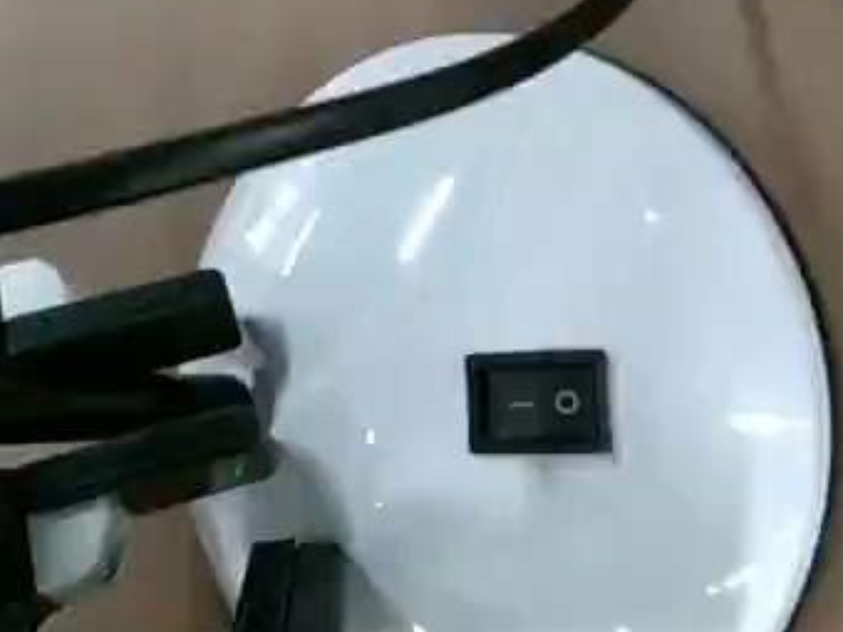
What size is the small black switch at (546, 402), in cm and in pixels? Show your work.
True size ≈ 2.4 cm
Edges: (470, 406), (606, 400)
Size in the image = √((606 - 470)² + (406 - 400)²) = 136 px
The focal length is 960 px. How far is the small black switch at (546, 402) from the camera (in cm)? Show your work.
Distance from the camera = focal length × true size / size in the image = 960 × 2.4 / 136 = 16.9 cm
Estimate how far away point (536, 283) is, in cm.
16.3
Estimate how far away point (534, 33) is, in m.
0.16
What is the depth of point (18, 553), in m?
0.15
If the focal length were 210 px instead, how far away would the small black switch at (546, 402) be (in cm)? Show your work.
Distance from the camera = focal length × true size / size in the image = 210 × 2.4 / 136 = 3.7 cm
